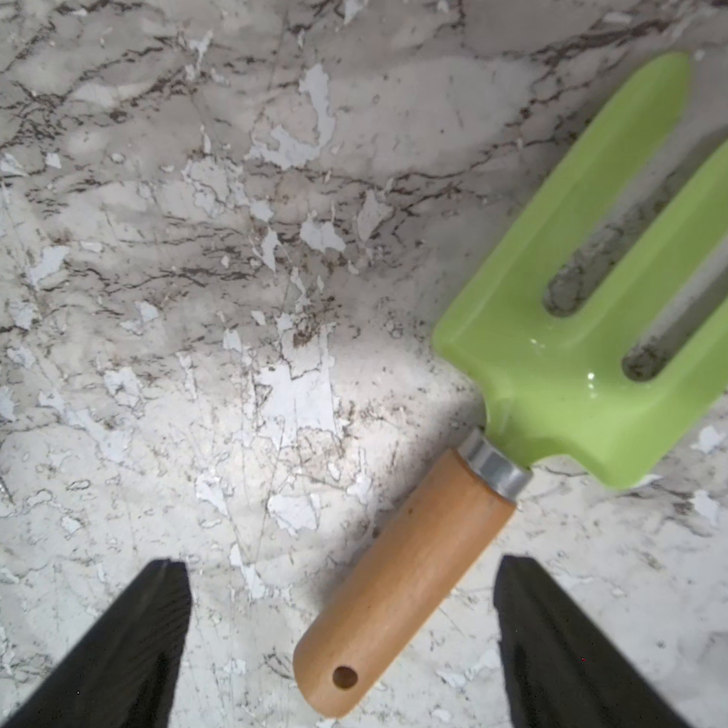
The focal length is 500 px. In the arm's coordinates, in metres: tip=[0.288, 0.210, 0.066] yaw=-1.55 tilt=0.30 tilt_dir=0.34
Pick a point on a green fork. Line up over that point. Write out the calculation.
Green fork: at (567, 403)
Going straight down, the gripper lands at: (347, 453)
Error right in the picture ≈ 0.058 m
Error up in the picture ≈ 0.021 m
Picture right, in the arm's axes = (cos(yaw), sin(yaw)) = (cos(-1.55), sin(-1.55)) = (0.021, -1.000)
Picture up, in the arm's axes = (-sin(yaw), cos(yaw)) = (1.000, 0.021)
Move = error right · picture right + error up · picture up = 0.058 · (0.021, -1.000) + 0.021 · (1.000, 0.021) = (0.022, -0.058) m
Target = tip + move = (0.288, 0.210) + (0.022, -0.058) = (0.310, 0.152) m
Length of the move = √(0.022² + (-0.058)²) = 0.062 m
Lined up before the move (within 0.02 m)? 0.062 ≥ 0.02, so no
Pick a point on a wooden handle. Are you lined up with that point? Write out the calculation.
Wooden handle: at (453, 514)
Going straight down, the gripper lands at: (347, 453)
Error right in the picture ≈ 0.029 m
Error up in the picture ≈ -0.006 m
Picture right, in the arm's axes = (cos(yaw), sin(yaw)) = (cos(-1.55), sin(-1.55)) = (0.021, -1.000)
Picture up, in the arm's axes = (-sin(yaw), cos(yaw)) = (1.000, 0.021)
Move = error right · picture right + error up · picture up = 0.029 · (0.021, -1.000) + (-0.006) · (1.000, 0.021) = (-0.005, -0.029) m
Target = tip + move = (0.288, 0.210) + (-0.005, -0.029) = (0.283, 0.181) m
Length of the move = √((-0.005)² + (-0.029)²) = 0.029 m
Lined up (within 0.02 m)? 0.029 ≥ 0.02, so no
